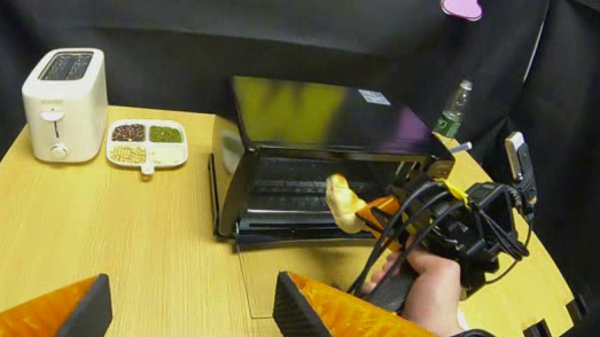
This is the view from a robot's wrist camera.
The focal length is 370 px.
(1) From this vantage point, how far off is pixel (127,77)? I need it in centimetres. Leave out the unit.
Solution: 72.4
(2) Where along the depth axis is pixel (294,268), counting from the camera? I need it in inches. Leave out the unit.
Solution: 19.6
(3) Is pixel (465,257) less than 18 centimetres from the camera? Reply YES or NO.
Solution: NO
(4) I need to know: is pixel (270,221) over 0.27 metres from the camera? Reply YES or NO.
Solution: YES
